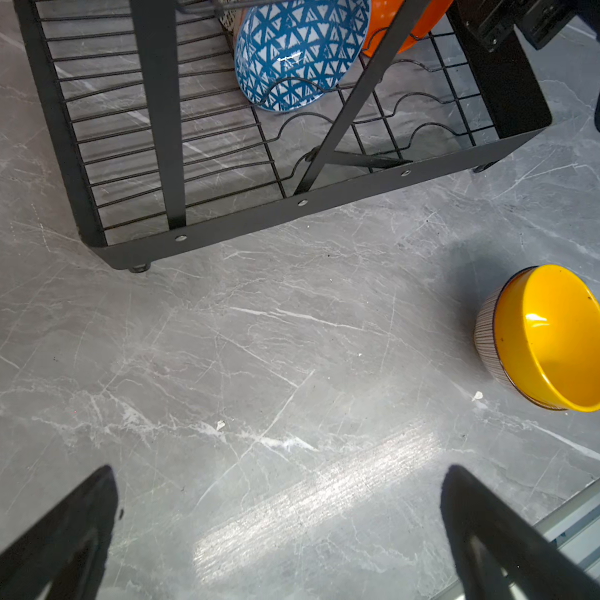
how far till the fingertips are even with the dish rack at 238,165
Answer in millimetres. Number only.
270
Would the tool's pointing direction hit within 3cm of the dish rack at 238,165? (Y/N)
N.
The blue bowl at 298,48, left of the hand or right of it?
right
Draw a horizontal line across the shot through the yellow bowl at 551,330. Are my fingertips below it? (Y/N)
Y.
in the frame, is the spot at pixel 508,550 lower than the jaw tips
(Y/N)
Y.
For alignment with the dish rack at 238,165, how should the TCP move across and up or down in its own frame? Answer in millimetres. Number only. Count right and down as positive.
-43, -47
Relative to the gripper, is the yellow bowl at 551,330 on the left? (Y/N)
N.
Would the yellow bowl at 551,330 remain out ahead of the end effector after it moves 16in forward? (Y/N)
N.
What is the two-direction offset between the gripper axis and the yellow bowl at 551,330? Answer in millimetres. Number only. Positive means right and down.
248, 80
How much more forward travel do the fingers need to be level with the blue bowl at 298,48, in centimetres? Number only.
32.2
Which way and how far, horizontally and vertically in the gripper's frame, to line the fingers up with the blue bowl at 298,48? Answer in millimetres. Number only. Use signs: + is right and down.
14, -139
